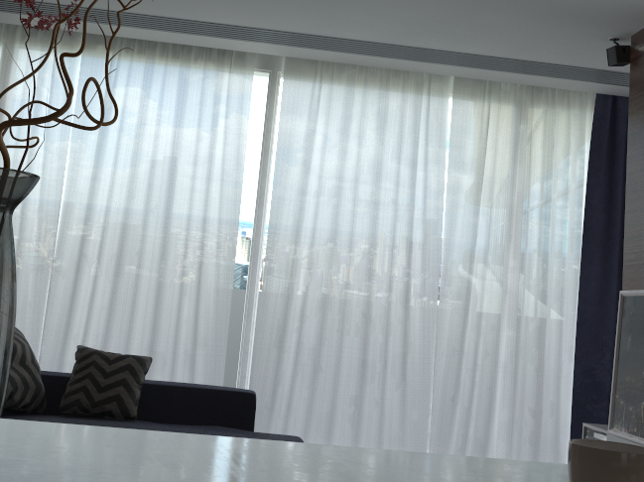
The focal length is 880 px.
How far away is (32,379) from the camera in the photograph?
178 inches

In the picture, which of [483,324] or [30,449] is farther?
[483,324]

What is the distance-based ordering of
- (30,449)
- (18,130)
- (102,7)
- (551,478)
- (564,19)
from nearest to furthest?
(30,449), (551,478), (564,19), (102,7), (18,130)

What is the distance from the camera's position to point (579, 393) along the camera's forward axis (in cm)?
562

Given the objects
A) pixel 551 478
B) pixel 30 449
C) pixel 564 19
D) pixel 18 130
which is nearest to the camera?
pixel 30 449

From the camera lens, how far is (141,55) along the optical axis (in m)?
5.57

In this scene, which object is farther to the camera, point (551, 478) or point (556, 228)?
point (556, 228)

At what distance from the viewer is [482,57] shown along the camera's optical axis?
16.9 ft

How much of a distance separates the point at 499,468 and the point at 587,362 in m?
4.63

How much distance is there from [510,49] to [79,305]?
3.00 meters

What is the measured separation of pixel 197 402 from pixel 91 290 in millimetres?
1113

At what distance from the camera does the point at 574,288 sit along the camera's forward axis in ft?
18.6

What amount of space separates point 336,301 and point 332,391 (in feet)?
1.80

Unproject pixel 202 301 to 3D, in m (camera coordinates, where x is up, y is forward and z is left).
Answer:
(-0.37, 5.46, 0.74)

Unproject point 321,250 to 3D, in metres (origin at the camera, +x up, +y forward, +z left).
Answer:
(-0.06, 5.56, 0.01)

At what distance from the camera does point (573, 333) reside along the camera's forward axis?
18.6 feet

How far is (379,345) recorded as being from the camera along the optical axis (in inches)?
218

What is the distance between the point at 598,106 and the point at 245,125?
234 cm

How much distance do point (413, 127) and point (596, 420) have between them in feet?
7.09

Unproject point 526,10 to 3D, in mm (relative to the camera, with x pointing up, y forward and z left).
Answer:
(1162, 4344, -1031)

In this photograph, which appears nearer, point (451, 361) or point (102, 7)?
point (102, 7)

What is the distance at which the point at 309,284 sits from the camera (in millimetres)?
5493

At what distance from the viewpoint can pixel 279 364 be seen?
540 centimetres
